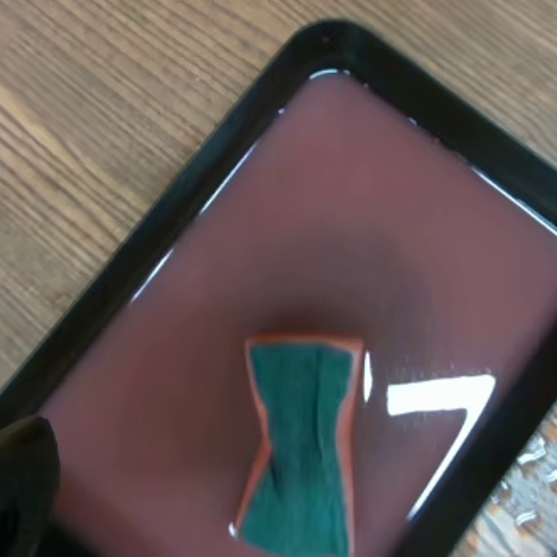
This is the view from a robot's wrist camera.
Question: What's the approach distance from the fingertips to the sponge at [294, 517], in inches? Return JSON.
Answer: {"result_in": 3.6}

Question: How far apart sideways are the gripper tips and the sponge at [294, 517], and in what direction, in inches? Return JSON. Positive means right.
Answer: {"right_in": -0.5}

